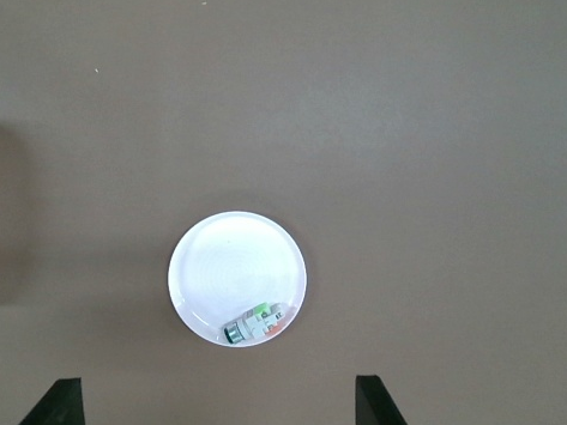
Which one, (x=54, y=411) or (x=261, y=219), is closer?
(x=54, y=411)

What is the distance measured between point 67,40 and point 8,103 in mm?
116

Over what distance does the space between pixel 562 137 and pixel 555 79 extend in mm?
76

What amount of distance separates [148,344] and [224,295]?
129mm

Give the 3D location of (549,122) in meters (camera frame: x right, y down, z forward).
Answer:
(0.351, -0.119, 0.638)

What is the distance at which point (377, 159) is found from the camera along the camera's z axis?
2.063 feet

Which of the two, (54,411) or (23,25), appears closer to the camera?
(54,411)

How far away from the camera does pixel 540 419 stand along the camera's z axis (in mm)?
672

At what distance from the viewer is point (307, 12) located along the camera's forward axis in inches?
23.93

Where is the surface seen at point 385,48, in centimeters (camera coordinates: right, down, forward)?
(13.2, -21.4, 61.7)

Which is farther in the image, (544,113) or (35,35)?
(544,113)

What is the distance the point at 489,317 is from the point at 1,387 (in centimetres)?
69.1

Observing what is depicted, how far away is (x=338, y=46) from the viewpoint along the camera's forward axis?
614 millimetres

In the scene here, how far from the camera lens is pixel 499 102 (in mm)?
632

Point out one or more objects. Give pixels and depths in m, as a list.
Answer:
- white plate [224,263]: 0.626 m

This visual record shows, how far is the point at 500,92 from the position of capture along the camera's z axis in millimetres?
631

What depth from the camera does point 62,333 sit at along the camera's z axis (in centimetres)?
62.2

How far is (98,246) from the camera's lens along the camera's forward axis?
616 millimetres
